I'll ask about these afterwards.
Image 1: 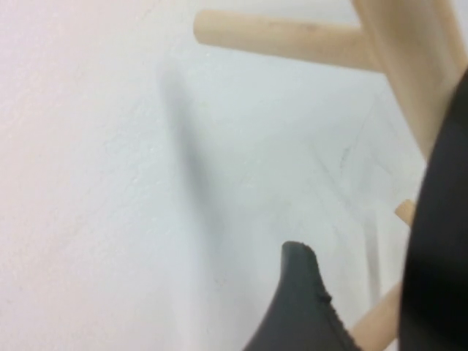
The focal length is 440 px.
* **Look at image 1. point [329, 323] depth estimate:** 7.9 centimetres
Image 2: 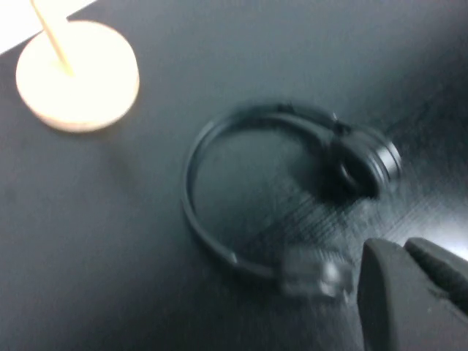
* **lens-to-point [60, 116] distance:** 39.7 centimetres
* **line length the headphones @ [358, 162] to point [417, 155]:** 8.6 centimetres
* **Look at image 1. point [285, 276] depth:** 9.7 centimetres
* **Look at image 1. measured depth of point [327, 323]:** 7.9 centimetres
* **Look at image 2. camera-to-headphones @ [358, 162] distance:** 34.6 centimetres
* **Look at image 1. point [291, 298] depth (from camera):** 8.8 centimetres
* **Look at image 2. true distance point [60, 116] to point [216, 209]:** 16.1 centimetres
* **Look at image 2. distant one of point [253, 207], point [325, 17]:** point [325, 17]
